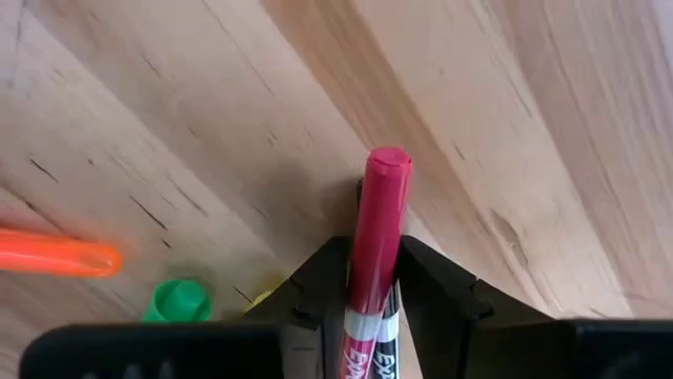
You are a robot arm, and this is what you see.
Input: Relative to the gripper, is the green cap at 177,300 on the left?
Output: yes
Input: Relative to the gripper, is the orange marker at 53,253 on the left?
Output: yes
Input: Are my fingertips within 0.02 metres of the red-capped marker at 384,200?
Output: no
